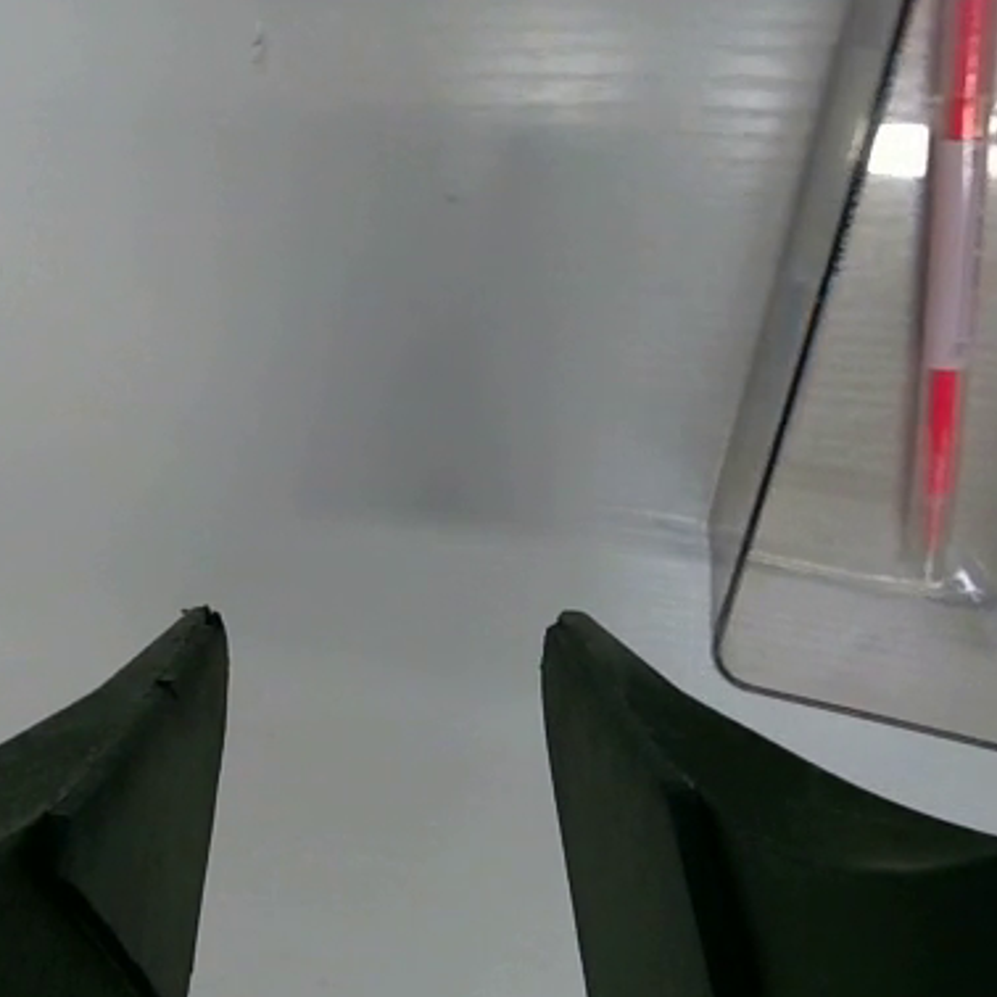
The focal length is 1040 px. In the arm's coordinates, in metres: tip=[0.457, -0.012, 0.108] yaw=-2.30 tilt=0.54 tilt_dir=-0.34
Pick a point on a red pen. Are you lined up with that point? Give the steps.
Red pen: pixel (969, 30)
Spot straight below the gripper: (498, 396)
Gap right in the picture ≈ 0.094 m
Gap up in the picture ≈ 0.084 m
Picture right, in the arm's axes = (cos(yaw), sin(yaw)) = (cos(-2.30), sin(-2.30)) = (-0.666, -0.746)
Picture up, in the arm's axes = (-sin(yaw), cos(yaw)) = (0.746, -0.666)
Move = gap right · picture right + gap up · picture up = 0.094 · (-0.666, -0.746) + 0.084 · (0.746, -0.666) = (0.000, -0.126) m
Target = tip + move = (0.457, -0.012) + (0.000, -0.126) = (0.457, -0.138) m
Length of the move = √(0.000² + (-0.126)²) = 0.126 m
Lined up (within 0.02 m)? 0.126 ≥ 0.02, so no
